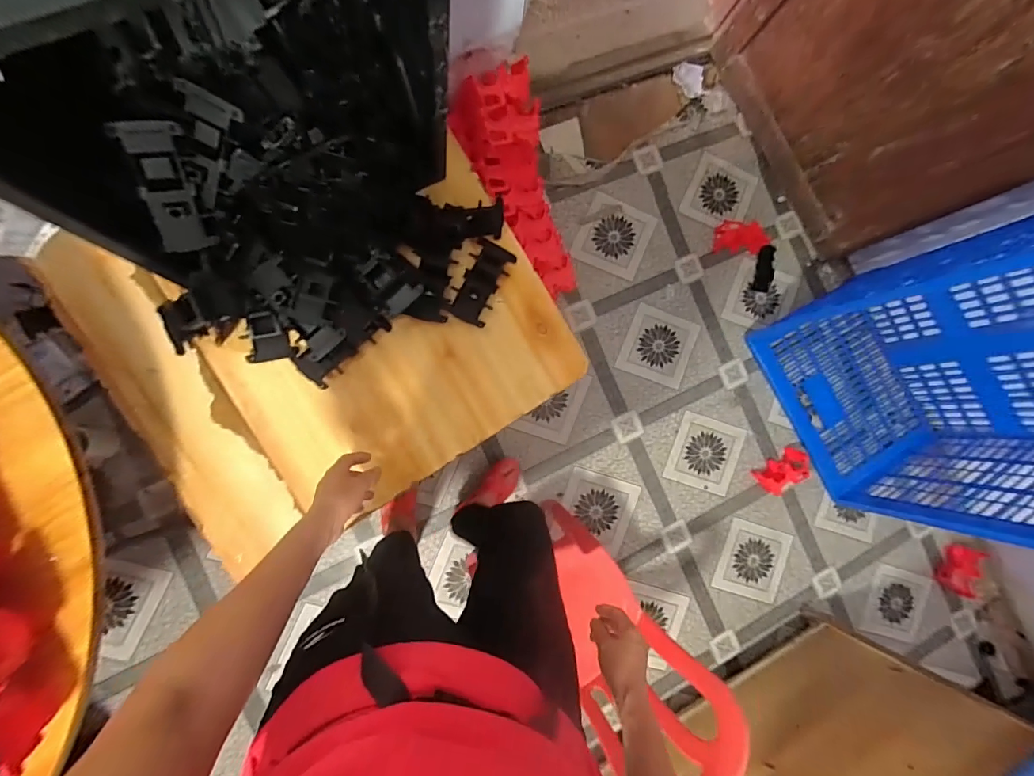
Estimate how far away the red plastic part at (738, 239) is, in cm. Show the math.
Edges: (713, 236), (770, 240)
Physical span ~ 18.1 cm
Apparent span = sqrt((770 - 713)**2 + (240 - 236)**2) = 57 px
Focal length ~ 450 px
Distance from the camera = focal length * physical span / apparent span = 450 * 18.1 / 57 = 142.9 cm
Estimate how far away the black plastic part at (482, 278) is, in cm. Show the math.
Edges: (500, 245), (462, 321)
Physical span ~ 13.9 cm
Apparent span = sqrt((500 - 462)**2 + (321 - 245)**2) = 85 px
Distance from the camera = focal length * physical span / apparent span = 450 * 13.9 / 85 = 73.6 cm
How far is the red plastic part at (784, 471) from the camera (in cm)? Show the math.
Edges: (759, 486), (808, 455)
Physical span ~ 17.6 cm
Apparent span = sqrt((808 - 759)**2 + (486 - 455)**2) = 58 px
Distance from the camera = focal length * physical span / apparent span = 450 * 17.6 / 58 = 136.6 cm
